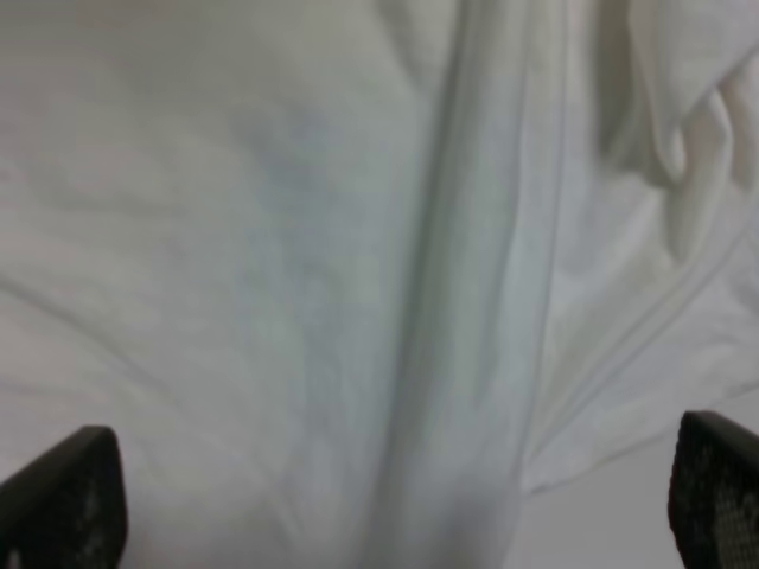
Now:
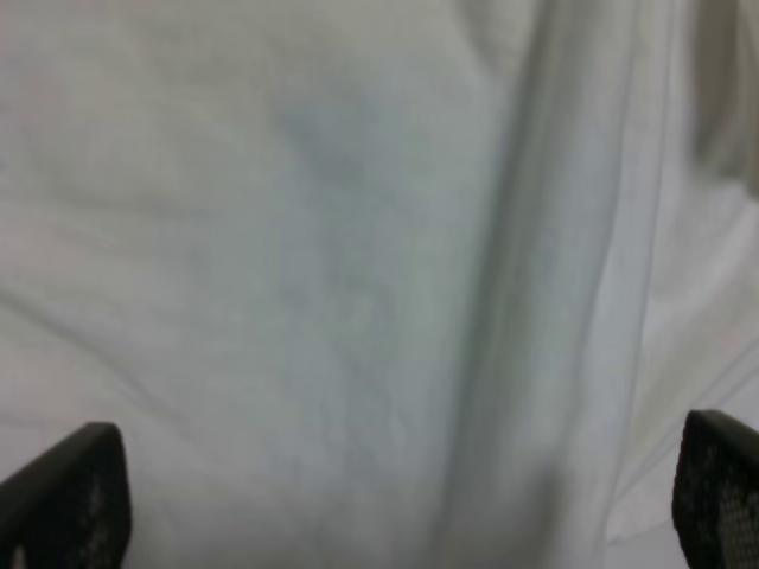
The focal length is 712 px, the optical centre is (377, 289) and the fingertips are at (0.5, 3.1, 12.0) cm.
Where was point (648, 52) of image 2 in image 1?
[544, 65]
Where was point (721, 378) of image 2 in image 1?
[621, 344]
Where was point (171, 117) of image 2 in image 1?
[153, 133]
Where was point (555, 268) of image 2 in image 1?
[471, 254]
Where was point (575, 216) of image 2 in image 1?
[487, 208]
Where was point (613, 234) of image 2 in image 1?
[520, 222]
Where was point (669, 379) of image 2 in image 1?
[577, 347]
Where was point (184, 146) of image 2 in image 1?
[165, 157]
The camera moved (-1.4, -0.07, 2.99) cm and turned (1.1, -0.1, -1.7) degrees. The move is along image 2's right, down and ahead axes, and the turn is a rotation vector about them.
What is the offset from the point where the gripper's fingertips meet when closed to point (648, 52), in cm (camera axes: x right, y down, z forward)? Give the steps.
Same point in image 1: (544, 65)
Lens distortion: small
Without the rotation = (544, 65) rotated by (-1.1, 0.1, 1.7) degrees = (551, 85)
Disparity in x = 551 - 648 = -97 px
Pixels from centre = 551 - 377 = 174 px
Depth = (focal length * move right - pixels from centre * move ahead) / disparity = (712 * (-1.4) - 174 * 2.99) / (-97) = (-996.8 - 520.26) / (-97) = -1517.06 / (-97) = 15.6 cm
Right of the camera = (x - centre x) * depth / focal length = (648 - 377) * 15.6 / 712 = 5.9 cm
Down from the camera = (y - centre y) * depth / focal length = (52 - 289) * 15.6 / 712 = -5.2 cm
From the fingertips = (right, down, depth) - fingertips = (5.9, -5.2, 15.6) - (0.5, 3.1, 12.0) = (5.4, -8.3, 3.6) cm
Would the fingertips close on that exact spot? no
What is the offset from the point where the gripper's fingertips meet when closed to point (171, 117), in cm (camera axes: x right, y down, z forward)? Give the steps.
Same point in image 1: (153, 133)
Lens distortion: small
Without the rotation = (153, 133) rotated by (-1.1, 0.1, 1.7) degrees = (160, 141)
Disparity in y = 141 - 117 = 24 px
Pixels from centre = 141 - 289 = -148 px
Depth = (focal length * move down - pixels from centre * move ahead) / disparity = (712 * (-0.07) - (-148) * 2.99) / 24 = (-49.84 - (-442.52)) / 24 = 392.68 / 24 = 16.4 cm
Right of the camera = (x - centre x) * depth / focal length = (171 - 377) * 16.4 / 712 = -4.7 cm
Down from the camera = (y - centre y) * depth / focal length = (117 - 289) * 16.4 / 712 = -4.0 cm
From the fingertips = (right, down, depth) - fingertips = (-4.7, -4.0, 16.4) - (0.5, 3.1, 12.0) = (-5.2, -7.1, 4.4) cm
Would the fingertips close on that exact spot? no
